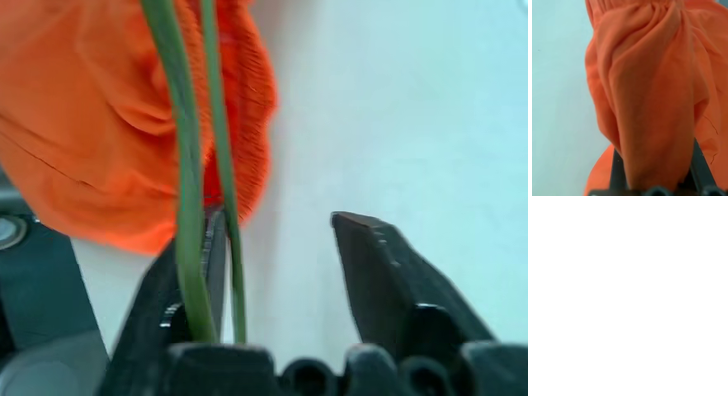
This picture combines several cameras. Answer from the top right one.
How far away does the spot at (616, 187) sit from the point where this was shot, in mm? I'd estimate 65 mm.
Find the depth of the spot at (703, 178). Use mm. About 64 mm.
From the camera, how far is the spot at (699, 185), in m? Depth: 0.063 m.
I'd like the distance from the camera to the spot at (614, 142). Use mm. 77 mm, roughly.
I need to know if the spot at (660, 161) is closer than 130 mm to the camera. Yes
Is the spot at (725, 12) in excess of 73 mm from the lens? Yes
